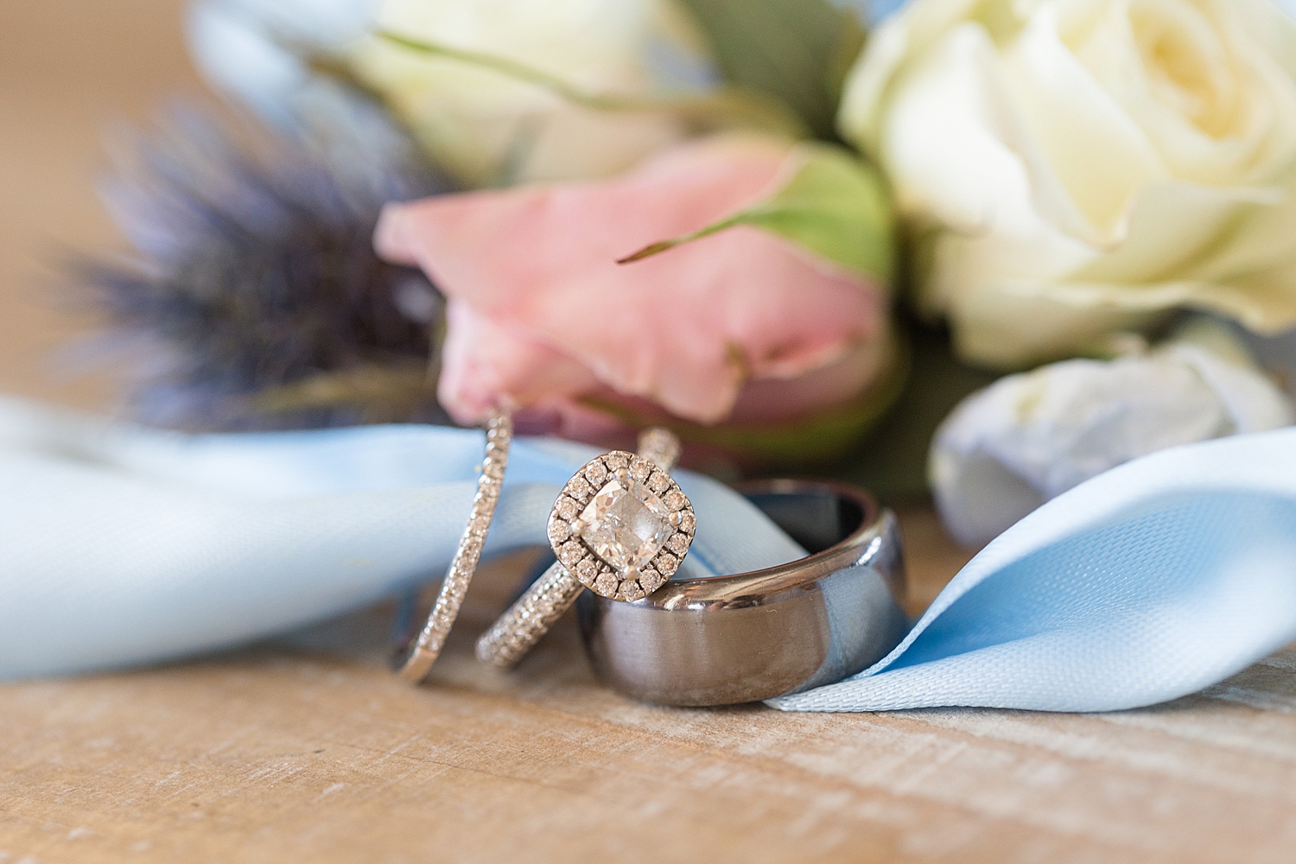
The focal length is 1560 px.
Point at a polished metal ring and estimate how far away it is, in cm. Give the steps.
Pixel: (762, 610)
Endpoints: (601, 677), (899, 553)
Size in the image = √((899 - 601)² + (677 - 553)²) = 323 px
Real size ≈ 2.3 cm
Distance from the camera = focal length × real size / size in the image = 1560 × 2.3 / 323 = 11.1 cm
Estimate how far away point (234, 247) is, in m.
0.15
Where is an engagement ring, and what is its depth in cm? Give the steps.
Pixel: (604, 543)
Endpoints: (492, 662), (676, 439)
Size in the image = √((676 - 492)² + (662 - 439)²) = 289 px
Real size ≈ 2.1 cm
Distance from the camera = focal length × real size / size in the image = 1560 × 2.1 / 289 = 11.3 cm
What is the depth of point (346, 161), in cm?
16.0
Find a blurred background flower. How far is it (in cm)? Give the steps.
Pixel: (656, 308)
Endpoints: (380, 249), (893, 342)
Size in the image = √((893 - 380)² + (342 - 249)²) = 521 px
Real size ≈ 4.2 cm
Distance from the camera = focal length × real size / size in the image = 1560 × 4.2 / 521 = 12.6 cm
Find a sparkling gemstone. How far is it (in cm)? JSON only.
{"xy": [626, 524], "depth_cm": 11.1}
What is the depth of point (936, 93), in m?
0.13
